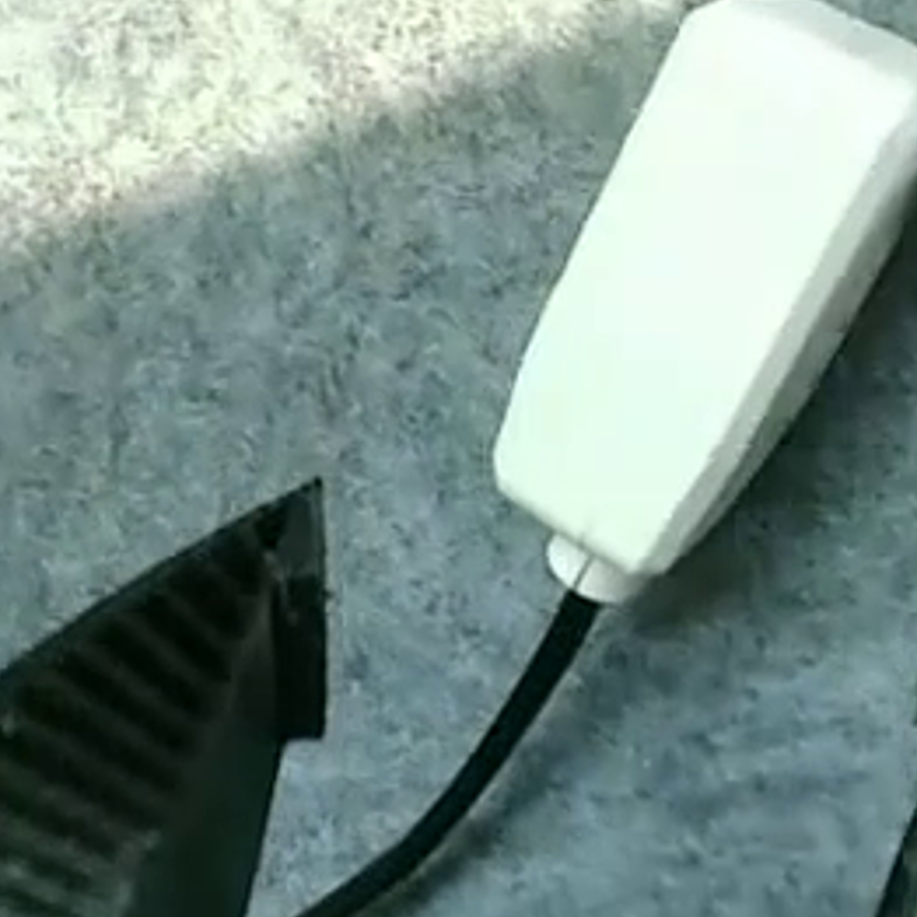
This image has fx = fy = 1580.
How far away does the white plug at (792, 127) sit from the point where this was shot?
Looks like 130 mm.
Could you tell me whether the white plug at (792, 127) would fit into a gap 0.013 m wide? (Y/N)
N.
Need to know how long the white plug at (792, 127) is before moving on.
Probably 59 mm.
